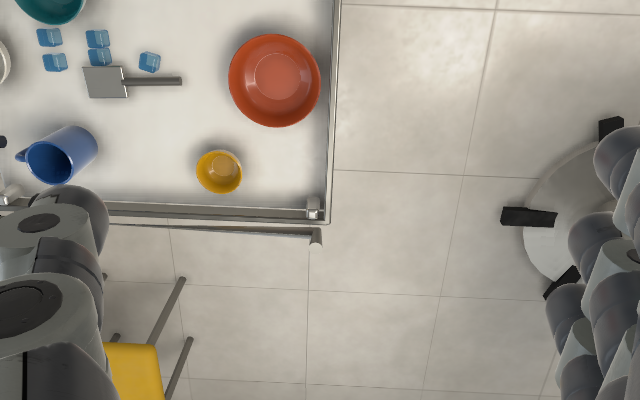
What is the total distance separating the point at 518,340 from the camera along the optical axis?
216.0 cm

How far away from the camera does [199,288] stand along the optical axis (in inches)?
81.91

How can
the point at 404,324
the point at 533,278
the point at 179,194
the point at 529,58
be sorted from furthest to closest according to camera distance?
1. the point at 404,324
2. the point at 533,278
3. the point at 529,58
4. the point at 179,194

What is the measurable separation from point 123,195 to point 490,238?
4.958ft

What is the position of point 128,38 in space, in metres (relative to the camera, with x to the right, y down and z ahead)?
(-0.318, -0.268, 0.756)

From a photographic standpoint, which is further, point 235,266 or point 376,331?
point 376,331

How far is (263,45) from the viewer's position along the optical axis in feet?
2.42

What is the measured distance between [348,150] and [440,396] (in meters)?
1.44

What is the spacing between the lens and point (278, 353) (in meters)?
2.25

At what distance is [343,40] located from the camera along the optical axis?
1571 millimetres

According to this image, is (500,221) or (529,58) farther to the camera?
(500,221)

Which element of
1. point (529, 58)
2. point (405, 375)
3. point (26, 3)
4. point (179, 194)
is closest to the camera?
point (26, 3)

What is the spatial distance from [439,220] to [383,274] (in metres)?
0.35

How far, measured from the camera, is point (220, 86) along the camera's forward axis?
0.79 metres

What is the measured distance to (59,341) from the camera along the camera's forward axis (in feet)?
0.29

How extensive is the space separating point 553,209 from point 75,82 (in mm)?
1680

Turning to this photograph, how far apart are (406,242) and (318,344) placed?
70.1 centimetres

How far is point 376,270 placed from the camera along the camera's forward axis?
78.88 inches

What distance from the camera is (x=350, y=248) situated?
195.6cm

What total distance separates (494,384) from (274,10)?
7.259ft

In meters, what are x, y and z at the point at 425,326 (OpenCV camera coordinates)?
(0.496, 0.595, 2.139)

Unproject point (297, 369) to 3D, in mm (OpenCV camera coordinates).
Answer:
(-113, 855, 2293)

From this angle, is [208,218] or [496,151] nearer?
[208,218]
